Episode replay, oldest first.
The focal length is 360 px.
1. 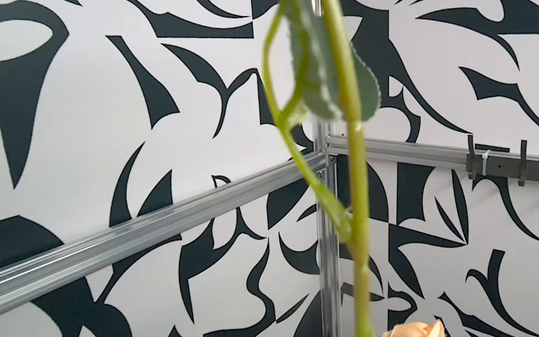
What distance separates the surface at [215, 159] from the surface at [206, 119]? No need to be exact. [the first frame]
0.06 meters
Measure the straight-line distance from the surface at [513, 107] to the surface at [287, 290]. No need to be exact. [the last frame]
0.54 meters
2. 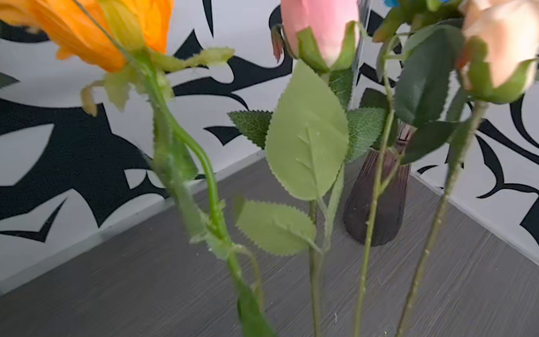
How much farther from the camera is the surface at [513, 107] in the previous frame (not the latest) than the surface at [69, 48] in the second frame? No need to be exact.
0.31 meters
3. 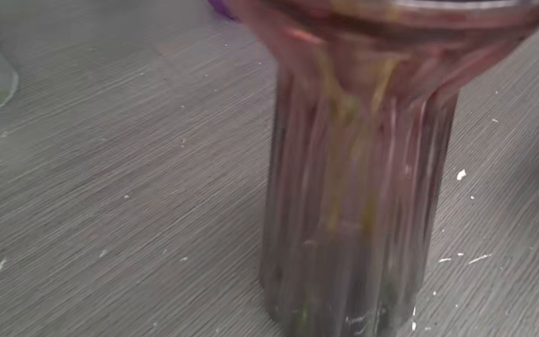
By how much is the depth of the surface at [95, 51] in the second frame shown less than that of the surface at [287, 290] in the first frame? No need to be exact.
0.59 meters
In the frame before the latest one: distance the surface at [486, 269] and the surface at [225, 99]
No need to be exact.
0.53 meters
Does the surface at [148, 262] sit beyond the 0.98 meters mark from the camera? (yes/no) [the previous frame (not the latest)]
no
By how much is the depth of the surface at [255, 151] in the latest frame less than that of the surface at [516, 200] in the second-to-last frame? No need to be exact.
0.28 meters
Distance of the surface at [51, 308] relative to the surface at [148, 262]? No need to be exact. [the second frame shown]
0.11 meters
